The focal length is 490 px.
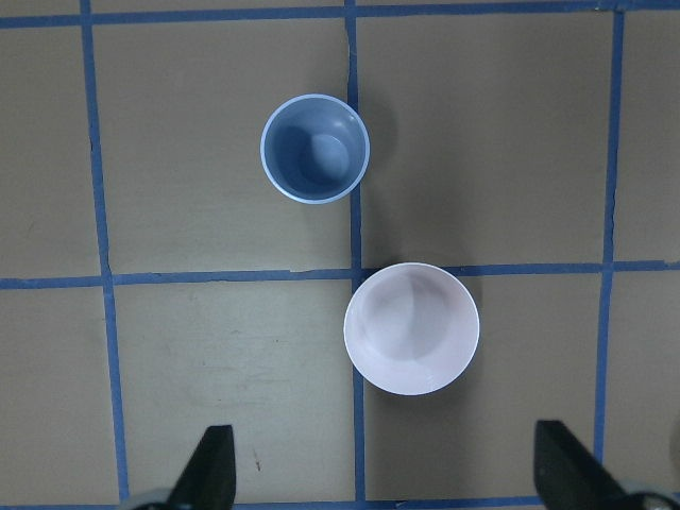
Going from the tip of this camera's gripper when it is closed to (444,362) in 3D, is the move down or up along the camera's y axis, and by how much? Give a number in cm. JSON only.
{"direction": "down", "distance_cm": 4.1}

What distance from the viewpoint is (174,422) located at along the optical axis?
489mm

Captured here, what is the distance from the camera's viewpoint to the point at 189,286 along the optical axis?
18.59 inches

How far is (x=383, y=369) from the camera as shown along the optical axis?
1.521ft

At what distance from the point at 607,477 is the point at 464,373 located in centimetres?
37.9

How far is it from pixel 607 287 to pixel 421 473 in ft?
0.846

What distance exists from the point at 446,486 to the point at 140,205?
40.8cm

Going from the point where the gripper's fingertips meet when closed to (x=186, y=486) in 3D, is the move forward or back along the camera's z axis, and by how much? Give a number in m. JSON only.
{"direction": "back", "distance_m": 0.048}

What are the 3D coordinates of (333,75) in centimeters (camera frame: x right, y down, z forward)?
(-0.9, -16.5, 44.9)

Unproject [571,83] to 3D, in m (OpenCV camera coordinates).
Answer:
(0.208, -0.158, 0.449)

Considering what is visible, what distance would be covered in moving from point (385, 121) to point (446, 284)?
159 mm

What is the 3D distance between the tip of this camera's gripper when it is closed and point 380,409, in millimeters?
341

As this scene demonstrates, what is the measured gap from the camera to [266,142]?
1.187ft

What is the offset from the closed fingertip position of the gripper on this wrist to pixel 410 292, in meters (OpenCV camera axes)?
(0.052, -0.023, 0.311)

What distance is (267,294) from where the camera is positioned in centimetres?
47.3

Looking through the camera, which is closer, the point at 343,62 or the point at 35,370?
the point at 343,62

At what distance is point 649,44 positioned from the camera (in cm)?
44.4

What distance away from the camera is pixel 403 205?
1.519 feet

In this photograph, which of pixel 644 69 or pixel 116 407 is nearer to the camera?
pixel 644 69

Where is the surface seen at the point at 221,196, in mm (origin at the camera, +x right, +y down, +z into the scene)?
(-114, -57, 462)

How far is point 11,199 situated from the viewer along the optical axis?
0.462 meters

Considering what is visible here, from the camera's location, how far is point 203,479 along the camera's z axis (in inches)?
4.56

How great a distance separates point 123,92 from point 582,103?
420 mm

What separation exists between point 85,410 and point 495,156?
467 mm
